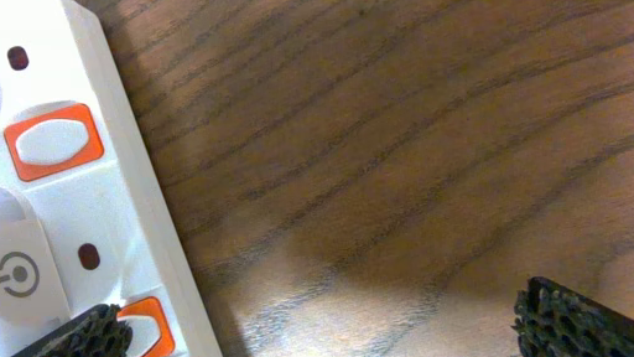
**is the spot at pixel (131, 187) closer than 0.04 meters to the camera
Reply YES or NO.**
NO

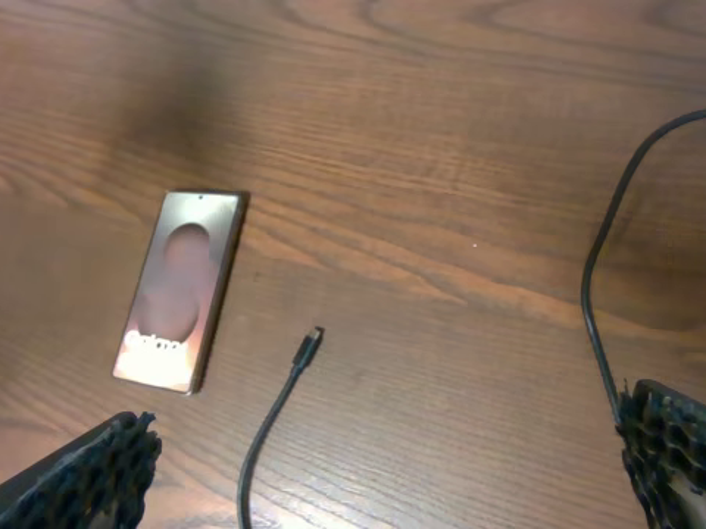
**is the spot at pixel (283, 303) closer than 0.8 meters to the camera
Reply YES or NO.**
YES

